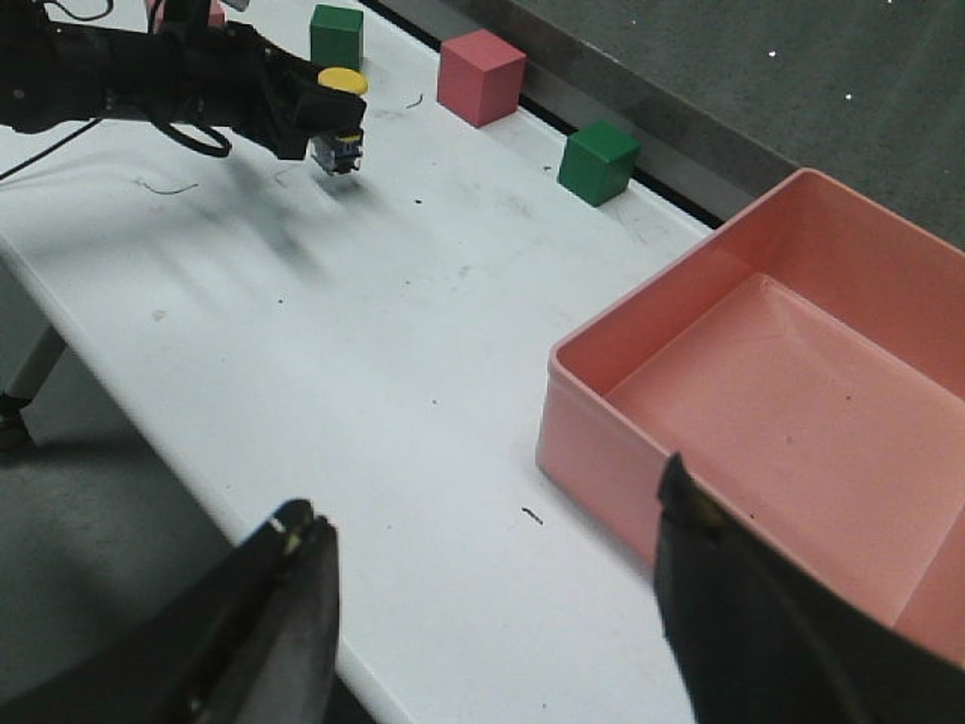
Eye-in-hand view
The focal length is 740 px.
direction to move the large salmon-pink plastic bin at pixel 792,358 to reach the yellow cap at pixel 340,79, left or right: left
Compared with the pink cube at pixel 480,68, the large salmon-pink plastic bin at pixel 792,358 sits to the right in the photo.
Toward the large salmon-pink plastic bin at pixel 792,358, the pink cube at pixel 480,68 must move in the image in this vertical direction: down.
